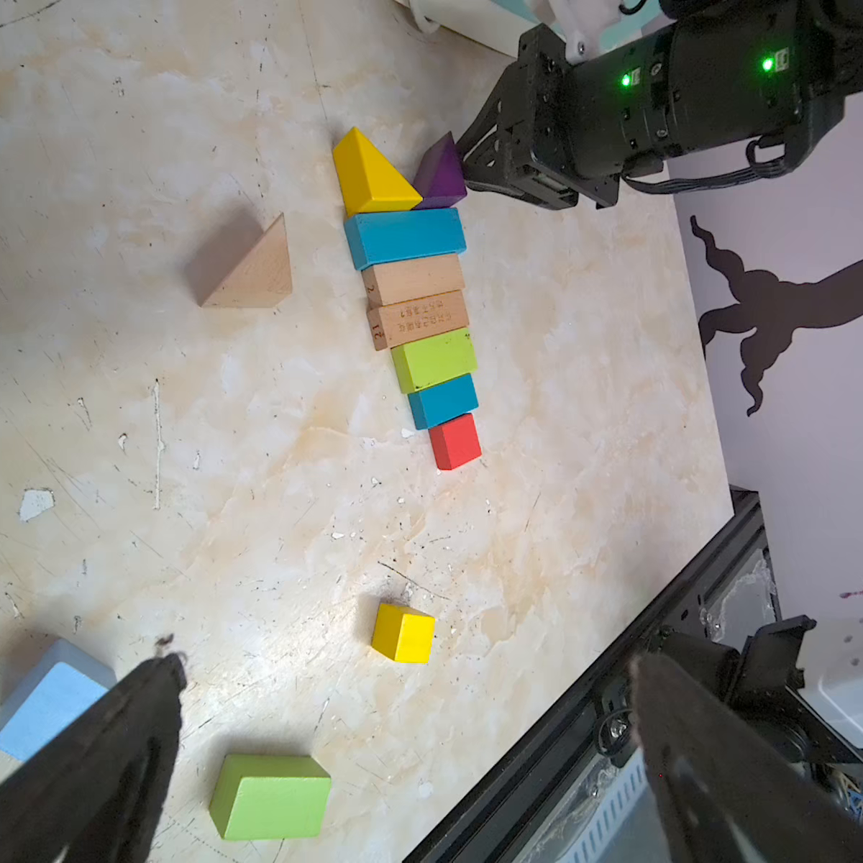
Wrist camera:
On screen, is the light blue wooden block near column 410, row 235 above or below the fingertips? above
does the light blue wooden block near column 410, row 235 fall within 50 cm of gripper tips yes
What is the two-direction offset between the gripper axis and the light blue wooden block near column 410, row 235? right by 0.9 cm and up by 4.3 cm
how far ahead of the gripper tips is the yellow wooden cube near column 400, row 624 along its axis 13.6 cm
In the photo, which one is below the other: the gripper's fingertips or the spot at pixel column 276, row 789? the spot at pixel column 276, row 789
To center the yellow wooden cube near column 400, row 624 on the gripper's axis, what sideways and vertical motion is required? right by 0.2 cm and down by 14.1 cm
